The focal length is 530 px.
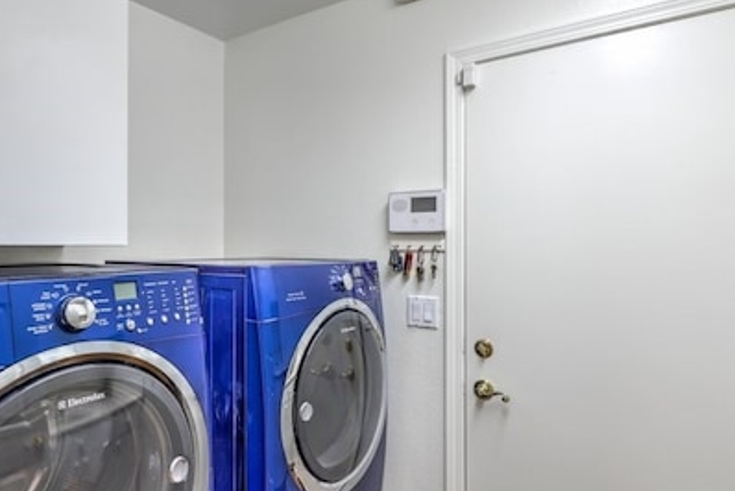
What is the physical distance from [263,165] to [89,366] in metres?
1.62

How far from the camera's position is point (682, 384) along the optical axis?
168 cm

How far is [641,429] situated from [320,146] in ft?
5.15

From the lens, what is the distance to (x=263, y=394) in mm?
1437

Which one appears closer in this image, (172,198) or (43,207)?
(43,207)

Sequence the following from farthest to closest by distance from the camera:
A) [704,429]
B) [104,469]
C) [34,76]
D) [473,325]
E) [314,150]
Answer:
[314,150] → [473,325] → [704,429] → [34,76] → [104,469]

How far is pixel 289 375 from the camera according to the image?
1.51m

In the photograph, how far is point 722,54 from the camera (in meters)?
1.67

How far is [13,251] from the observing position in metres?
1.67

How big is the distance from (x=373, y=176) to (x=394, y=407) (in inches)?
36.9

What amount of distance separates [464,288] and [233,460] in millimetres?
1029

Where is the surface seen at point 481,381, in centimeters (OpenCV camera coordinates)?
(40, 50, 198)

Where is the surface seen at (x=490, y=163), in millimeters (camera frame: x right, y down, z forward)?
(422, -288, 1985)

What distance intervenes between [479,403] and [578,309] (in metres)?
0.49

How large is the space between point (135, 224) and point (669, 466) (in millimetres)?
2082

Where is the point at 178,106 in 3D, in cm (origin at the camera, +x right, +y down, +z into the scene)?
(-88, -64, 239)

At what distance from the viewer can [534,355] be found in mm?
1890

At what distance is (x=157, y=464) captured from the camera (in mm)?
1148

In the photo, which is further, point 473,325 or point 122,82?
point 473,325

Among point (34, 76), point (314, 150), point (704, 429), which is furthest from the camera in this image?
point (314, 150)

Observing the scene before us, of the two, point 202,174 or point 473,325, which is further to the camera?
point 202,174

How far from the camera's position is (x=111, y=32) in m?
1.50

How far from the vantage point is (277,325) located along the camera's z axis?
149 centimetres
